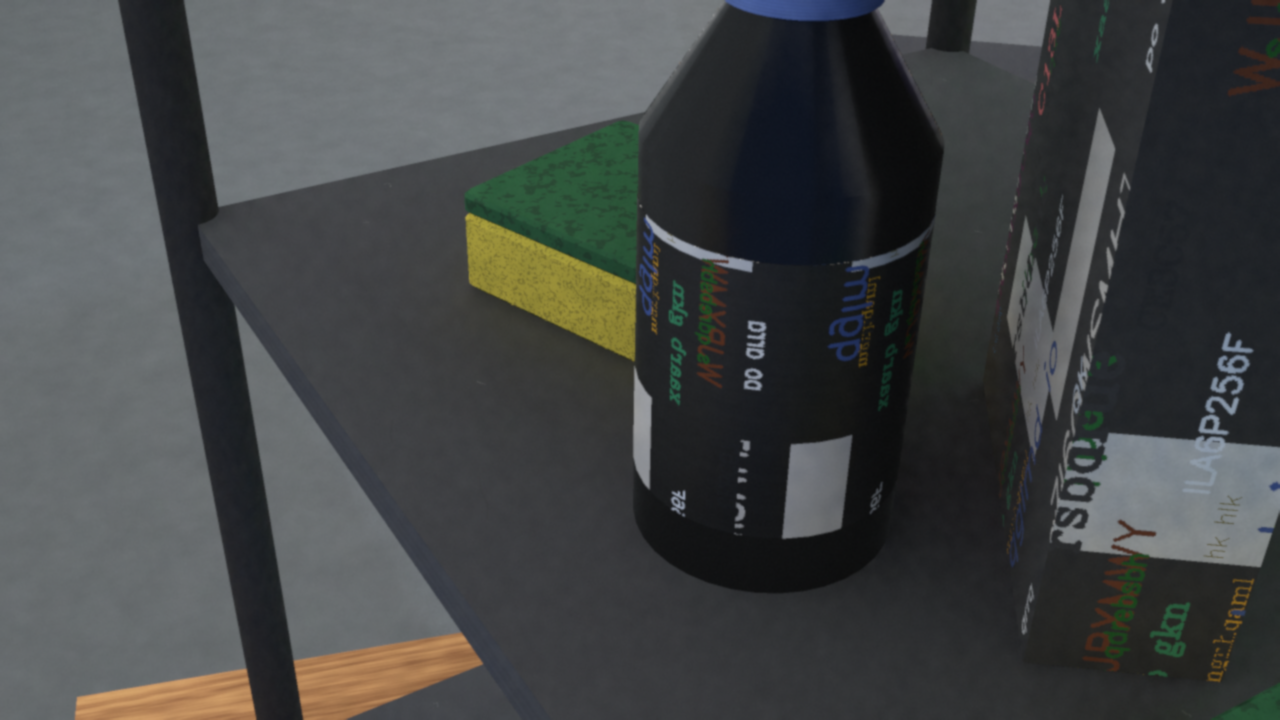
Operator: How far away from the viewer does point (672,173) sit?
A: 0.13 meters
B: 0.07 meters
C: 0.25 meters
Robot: C
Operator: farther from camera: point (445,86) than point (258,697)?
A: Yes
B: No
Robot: A
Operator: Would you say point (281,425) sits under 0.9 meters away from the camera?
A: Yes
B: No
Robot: B
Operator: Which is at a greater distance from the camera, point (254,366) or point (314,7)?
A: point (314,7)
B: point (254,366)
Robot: A
